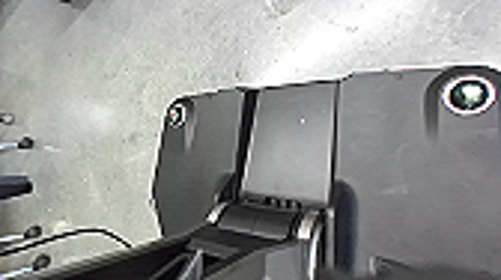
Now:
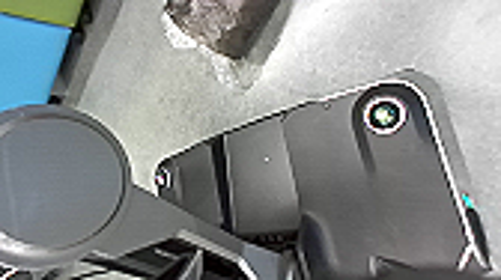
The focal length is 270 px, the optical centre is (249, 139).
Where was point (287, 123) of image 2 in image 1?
[344, 87]
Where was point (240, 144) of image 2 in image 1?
[275, 102]
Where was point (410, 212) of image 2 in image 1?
[465, 202]
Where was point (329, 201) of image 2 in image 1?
[373, 173]
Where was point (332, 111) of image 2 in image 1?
[404, 83]
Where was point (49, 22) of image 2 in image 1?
out of view
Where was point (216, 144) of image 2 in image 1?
[249, 94]
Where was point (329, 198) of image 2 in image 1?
[374, 170]
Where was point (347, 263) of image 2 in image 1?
[375, 242]
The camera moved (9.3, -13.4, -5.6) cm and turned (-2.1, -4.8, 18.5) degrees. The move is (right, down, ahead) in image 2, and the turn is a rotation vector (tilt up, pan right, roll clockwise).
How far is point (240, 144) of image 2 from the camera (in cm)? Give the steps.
Match in image 1: (275, 102)
Lens distortion: small
Without the rotation = (275, 102) rotated by (2.1, 4.8, -18.5) degrees = (283, 82)
Parallax in y = 82 - 144 = -62 px
Pixels from centre = 82 - 139 = -57 px
Depth = (focal length * move down - pixels from centre * move ahead) / parallax = (270 * (-13.4) - (-57) * (-5.6)) / (-62) = (-3618 - 319.2) / (-62) = -3937.2 / (-62) = 63.5 cm
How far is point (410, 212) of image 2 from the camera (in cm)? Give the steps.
Match in image 1: (465, 202)
Lens distortion: small
Without the rotation = (465, 202) rotated by (2.1, 4.8, -18.5) degrees = (512, 116)
Parallax in x = 512 - 410 = 102 px
Pixels from centre = 512 - 249 = 263 px
Depth = (focal length * move right - pixels from centre * move ahead) / parallax = (270 * 9.3 - 263 * (-5.6)) / 102 = (2511 - (-1472.8)) / 102 = 3983.8 / 102 = 39.1 cm
